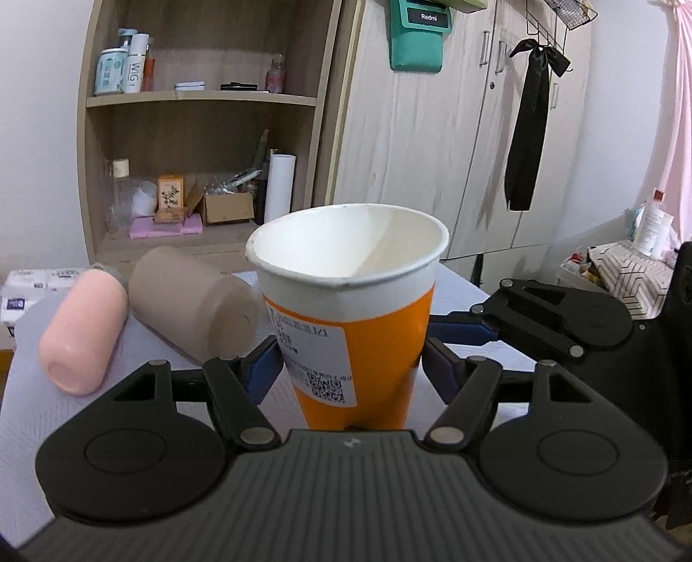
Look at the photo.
How far back from the lens is the surface at (395, 382) (centimeters)?
11.6 centimetres.
the depth at the surface at (543, 183) (centimeters)?
102.2 centimetres.
Can you see whether the surface at (261, 23) or the surface at (91, 366) is farther from the camera?
The surface at (261, 23).
does the surface at (236, 238) exceed 100 centimetres in distance from the camera
Return a boolean.
False
Looking at this photo, what's the depth of the surface at (183, 292) (centimeters)?
21.8 centimetres.
How far from the camera would you say the surface at (295, 249) is (centimeters)?
13.7 centimetres.
what is distance between the surface at (395, 382) and the surface at (261, 23)
Answer in centimeters.
91.8 centimetres.
